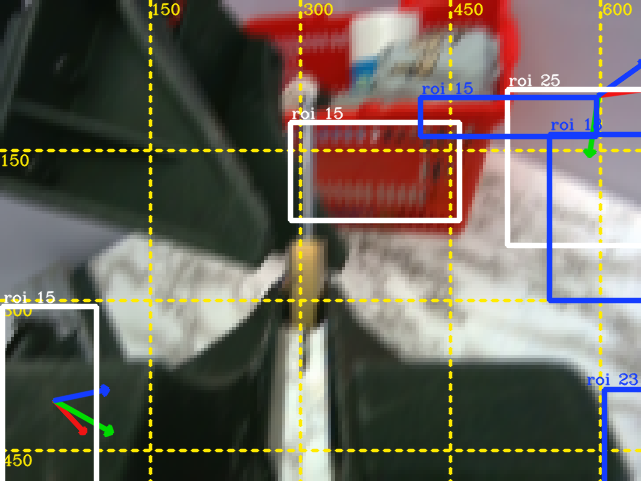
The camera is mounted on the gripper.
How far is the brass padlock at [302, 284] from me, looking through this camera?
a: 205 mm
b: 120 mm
b
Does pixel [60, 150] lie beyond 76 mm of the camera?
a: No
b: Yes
b
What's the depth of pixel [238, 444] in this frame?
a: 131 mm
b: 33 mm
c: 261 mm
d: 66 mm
d
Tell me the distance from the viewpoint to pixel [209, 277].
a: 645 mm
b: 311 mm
a
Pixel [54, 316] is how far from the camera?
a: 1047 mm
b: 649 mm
b
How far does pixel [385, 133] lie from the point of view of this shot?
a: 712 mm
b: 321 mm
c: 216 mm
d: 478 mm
d
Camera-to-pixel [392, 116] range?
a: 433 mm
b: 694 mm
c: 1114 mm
a
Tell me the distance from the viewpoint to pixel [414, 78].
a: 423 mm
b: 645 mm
a
